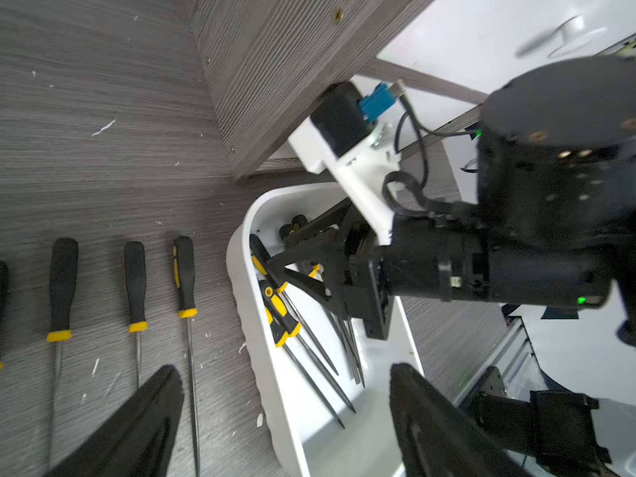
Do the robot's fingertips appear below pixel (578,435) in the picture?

No.

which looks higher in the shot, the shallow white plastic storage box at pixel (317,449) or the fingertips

The fingertips are higher in the shot.

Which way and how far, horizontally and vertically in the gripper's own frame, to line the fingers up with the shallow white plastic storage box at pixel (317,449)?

The sideways and vertical offset from the gripper's axis to the shallow white plastic storage box at pixel (317,449) is 1.3 in to the right and 7.7 in down.

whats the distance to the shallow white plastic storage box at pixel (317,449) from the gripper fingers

Measured at the fingertips, my distance to the shallow white plastic storage box at pixel (317,449) is 8.3 in.

